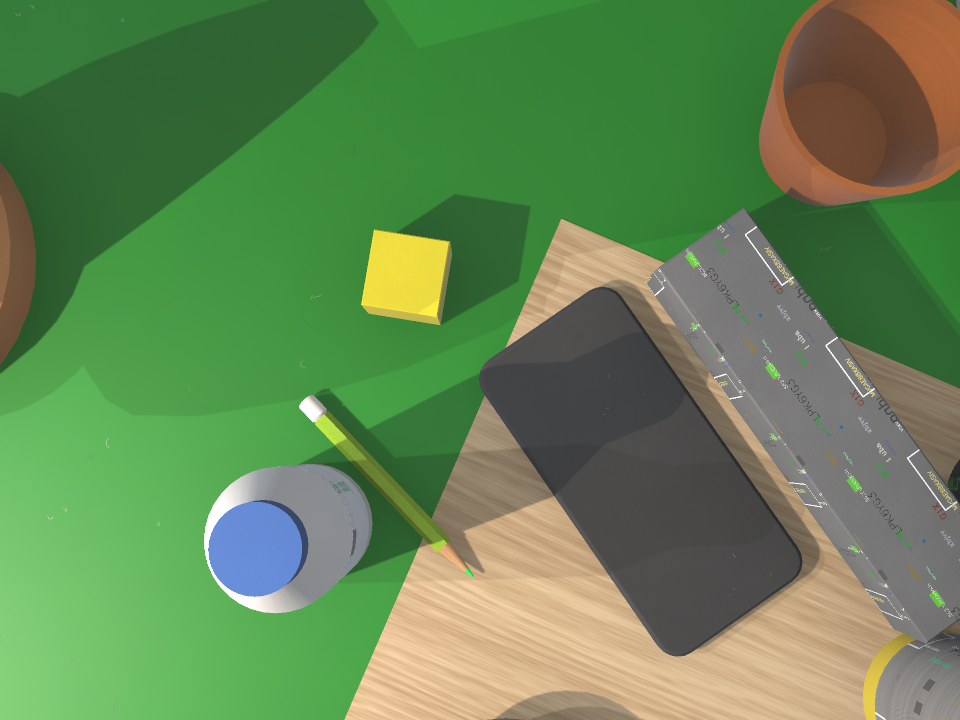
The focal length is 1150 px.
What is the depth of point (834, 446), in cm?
45.2
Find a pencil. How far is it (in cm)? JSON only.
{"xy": [382, 480], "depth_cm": 48.1}
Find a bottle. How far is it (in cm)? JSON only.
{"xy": [286, 535], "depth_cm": 36.5}
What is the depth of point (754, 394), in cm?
45.4
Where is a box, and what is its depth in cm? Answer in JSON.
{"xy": [820, 421], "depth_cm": 45.3}
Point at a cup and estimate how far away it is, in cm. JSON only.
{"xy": [865, 101], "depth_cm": 49.7}
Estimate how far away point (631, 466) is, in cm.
48.1
